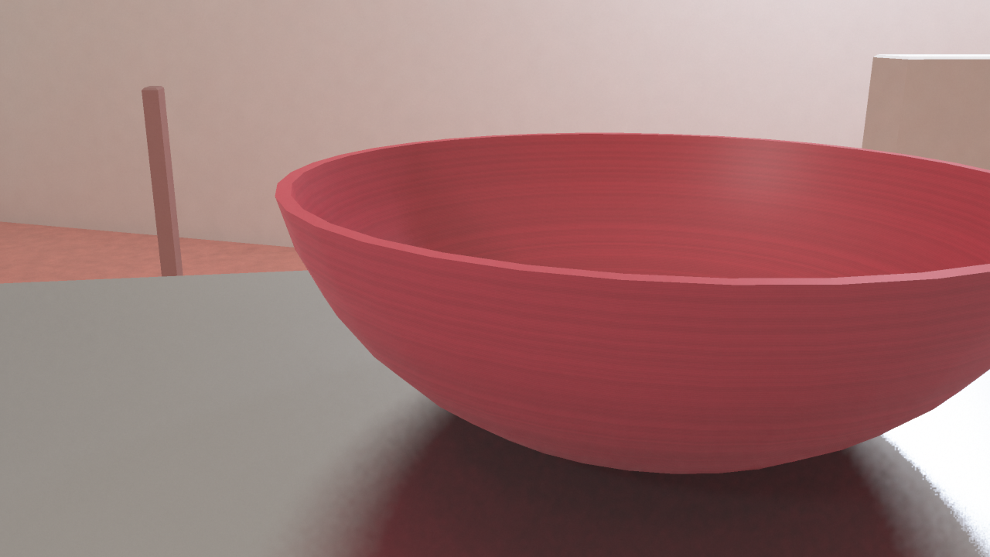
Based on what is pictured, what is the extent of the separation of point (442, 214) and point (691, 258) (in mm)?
73

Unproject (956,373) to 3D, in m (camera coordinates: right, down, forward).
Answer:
(0.070, 0.014, 0.131)

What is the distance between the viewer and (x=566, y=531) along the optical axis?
14.8 centimetres

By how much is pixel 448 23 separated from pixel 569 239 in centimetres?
290.8

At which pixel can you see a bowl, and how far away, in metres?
[652, 334], 0.116 metres

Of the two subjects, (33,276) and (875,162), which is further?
(33,276)

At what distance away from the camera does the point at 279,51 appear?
127.53 inches

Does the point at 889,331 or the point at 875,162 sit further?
the point at 875,162

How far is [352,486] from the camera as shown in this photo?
162mm

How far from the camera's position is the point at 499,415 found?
14.2 centimetres

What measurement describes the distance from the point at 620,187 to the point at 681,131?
2727 mm

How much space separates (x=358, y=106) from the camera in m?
3.21

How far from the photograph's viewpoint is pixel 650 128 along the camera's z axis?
2910mm

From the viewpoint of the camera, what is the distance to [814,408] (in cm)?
12.6

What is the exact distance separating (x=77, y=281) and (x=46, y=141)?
3.86 meters

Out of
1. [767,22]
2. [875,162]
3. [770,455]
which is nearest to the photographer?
[770,455]

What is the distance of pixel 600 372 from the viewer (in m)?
0.12

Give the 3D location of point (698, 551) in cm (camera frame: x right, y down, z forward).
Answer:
(3.4, 4.5, 14.2)
